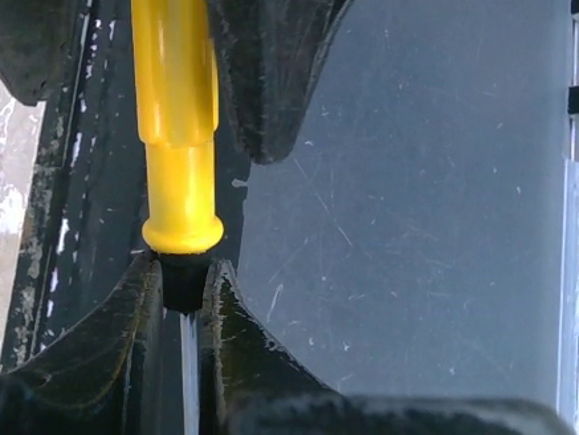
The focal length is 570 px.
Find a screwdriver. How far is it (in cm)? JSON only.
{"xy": [175, 65], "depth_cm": 11.5}
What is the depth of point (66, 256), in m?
0.291
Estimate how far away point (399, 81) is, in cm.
44.1
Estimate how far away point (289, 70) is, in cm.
9.3
